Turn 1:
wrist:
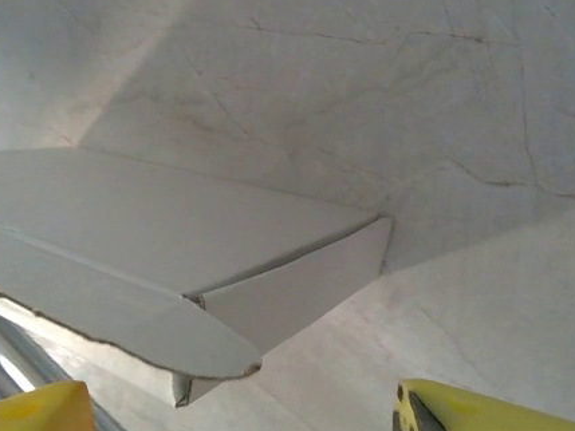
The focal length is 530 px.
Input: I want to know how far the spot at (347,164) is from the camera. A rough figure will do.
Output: About 0.23 metres from the camera.
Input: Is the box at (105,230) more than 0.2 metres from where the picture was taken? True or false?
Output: false
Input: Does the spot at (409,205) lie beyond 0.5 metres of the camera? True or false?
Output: false
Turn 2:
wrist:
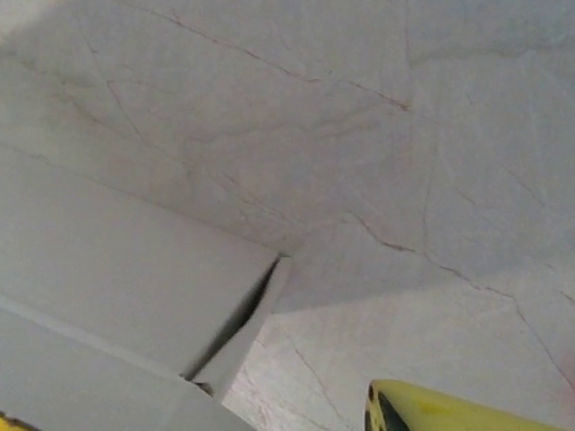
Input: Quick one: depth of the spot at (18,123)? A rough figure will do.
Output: The depth is 0.23 metres.
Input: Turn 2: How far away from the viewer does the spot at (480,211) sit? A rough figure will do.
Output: Approximately 0.21 metres.
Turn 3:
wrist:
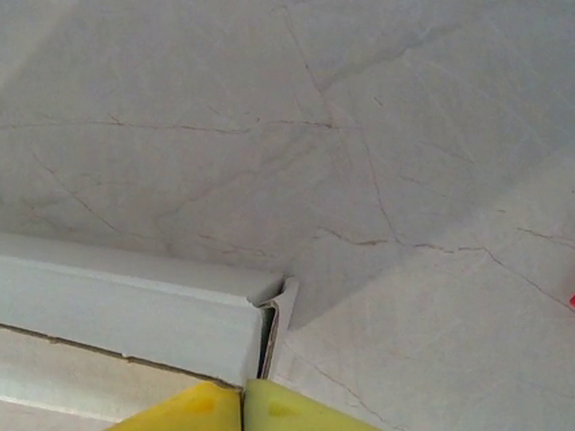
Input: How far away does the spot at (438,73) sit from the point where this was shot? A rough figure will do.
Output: 0.23 metres.
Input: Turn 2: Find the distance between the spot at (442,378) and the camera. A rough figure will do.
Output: Around 0.22 metres.
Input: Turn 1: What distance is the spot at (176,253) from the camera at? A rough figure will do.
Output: 0.14 metres, roughly.
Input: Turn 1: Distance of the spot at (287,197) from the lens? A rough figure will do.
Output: Approximately 0.24 metres.
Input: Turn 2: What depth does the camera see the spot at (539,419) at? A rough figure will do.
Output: 0.21 metres.
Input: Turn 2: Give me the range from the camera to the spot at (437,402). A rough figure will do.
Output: It's about 0.08 metres away.
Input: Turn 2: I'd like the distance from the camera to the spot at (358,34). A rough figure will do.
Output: 0.20 metres from the camera.
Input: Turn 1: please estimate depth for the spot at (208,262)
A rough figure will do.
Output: 0.14 metres or so.
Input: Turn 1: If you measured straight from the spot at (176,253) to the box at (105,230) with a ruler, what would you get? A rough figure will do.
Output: It's about 0.03 metres.
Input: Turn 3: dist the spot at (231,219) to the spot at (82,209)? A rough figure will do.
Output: approx 0.07 metres
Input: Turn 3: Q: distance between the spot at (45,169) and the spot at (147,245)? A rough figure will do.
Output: About 0.06 metres.
